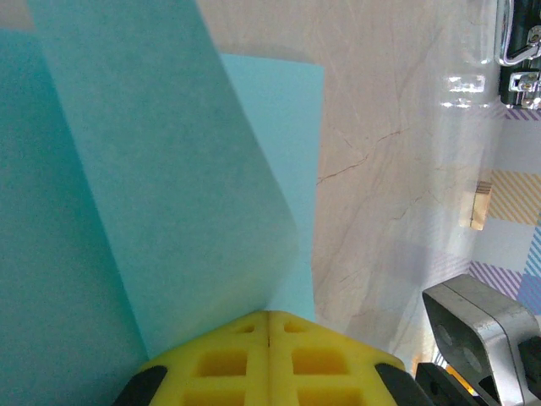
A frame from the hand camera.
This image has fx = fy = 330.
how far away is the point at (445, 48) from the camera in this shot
About 7.4 in from the camera.
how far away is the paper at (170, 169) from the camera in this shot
About 2.5 in from the camera.
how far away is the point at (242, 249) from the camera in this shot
About 3.3 in from the camera.
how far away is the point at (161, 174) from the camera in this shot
About 2.4 in from the camera.
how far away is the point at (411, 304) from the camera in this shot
About 10.2 in from the camera.
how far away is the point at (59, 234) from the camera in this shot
About 2.0 in from the camera.
